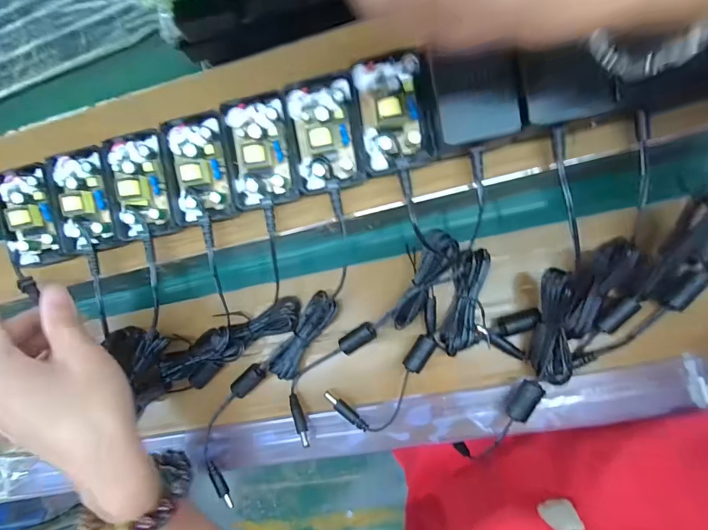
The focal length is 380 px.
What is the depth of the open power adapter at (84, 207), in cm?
26.7
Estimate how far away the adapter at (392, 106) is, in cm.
23.2
